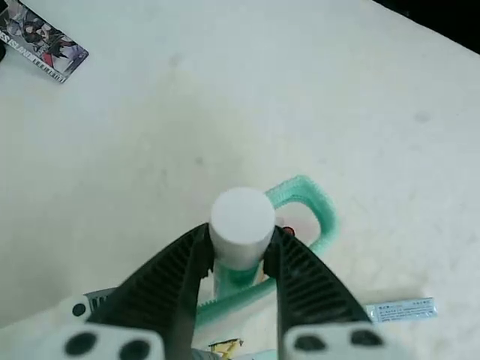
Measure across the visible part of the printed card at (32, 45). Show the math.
Real span ≈ 4.9 cm
Edges: (24, 57), (49, 24)
Apparent span = √((49 - 24)² + (57 - 24)²) = 41 px
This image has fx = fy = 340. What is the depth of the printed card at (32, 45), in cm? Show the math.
Depth = focal length × real span / apparent span = 340 × 4.9 / 41 = 40.6 cm
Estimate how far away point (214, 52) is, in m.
0.408
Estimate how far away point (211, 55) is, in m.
0.408
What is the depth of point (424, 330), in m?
0.306
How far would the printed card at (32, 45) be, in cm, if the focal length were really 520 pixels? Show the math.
Depth = focal length × real span / apparent span = 520 × 4.9 / 41 = 62.1 cm
